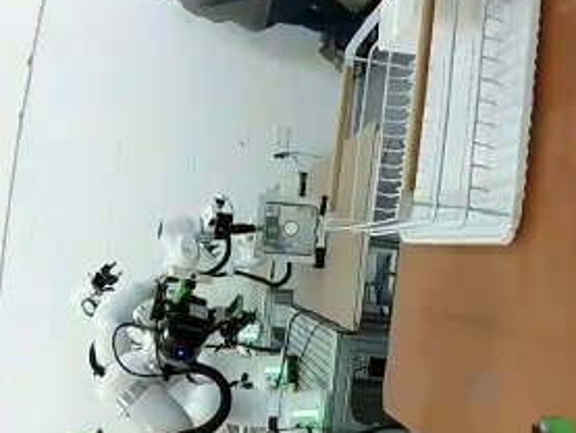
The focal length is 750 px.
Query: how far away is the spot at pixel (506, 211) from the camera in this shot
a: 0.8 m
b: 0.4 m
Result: a: 0.8 m
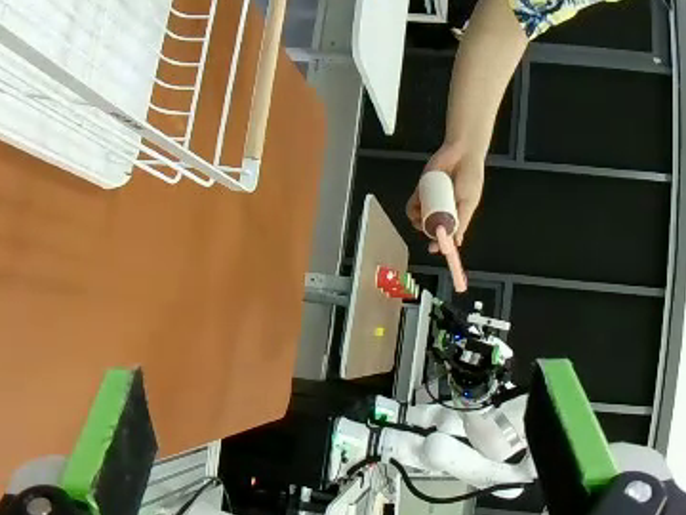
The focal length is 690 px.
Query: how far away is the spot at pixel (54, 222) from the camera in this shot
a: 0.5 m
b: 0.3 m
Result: a: 0.5 m
